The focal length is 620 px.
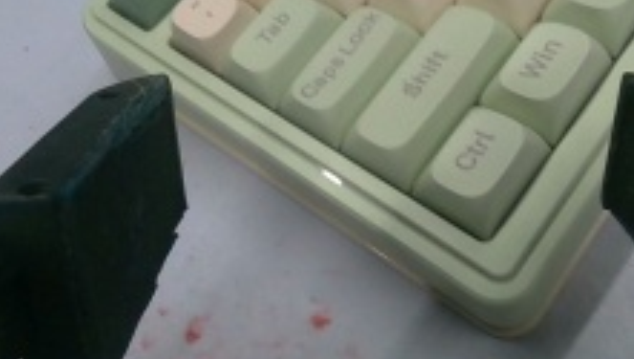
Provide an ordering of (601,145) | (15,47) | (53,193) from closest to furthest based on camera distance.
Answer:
1. (53,193)
2. (601,145)
3. (15,47)

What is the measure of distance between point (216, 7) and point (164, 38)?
0.77 inches

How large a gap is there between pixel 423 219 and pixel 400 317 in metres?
0.028

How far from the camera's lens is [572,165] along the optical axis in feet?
0.377

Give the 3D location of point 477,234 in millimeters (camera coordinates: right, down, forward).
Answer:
(30, 10, 116)

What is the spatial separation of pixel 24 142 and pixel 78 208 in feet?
0.474

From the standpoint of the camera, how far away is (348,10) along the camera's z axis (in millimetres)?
145

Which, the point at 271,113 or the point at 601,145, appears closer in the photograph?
the point at 601,145

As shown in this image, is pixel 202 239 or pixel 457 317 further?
pixel 202 239

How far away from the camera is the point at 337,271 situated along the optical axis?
14.7 centimetres

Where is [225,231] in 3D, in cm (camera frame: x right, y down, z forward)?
(-2.3, 1.3, 16.3)

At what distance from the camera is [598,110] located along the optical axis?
4.62 inches

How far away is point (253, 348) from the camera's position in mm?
146

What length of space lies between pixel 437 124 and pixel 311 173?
29 millimetres

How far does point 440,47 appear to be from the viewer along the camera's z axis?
0.418 ft

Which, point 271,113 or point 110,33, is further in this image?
point 110,33

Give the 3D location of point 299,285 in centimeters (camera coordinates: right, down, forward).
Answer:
(-0.4, 2.5, 14.9)

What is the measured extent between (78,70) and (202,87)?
81 millimetres

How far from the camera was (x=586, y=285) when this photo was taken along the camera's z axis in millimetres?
125

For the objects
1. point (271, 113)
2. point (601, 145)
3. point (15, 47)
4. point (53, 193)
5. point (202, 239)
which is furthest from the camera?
point (15, 47)

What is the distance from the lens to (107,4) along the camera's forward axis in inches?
6.78

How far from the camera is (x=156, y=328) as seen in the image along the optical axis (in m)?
0.157

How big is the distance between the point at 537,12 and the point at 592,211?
0.044 meters
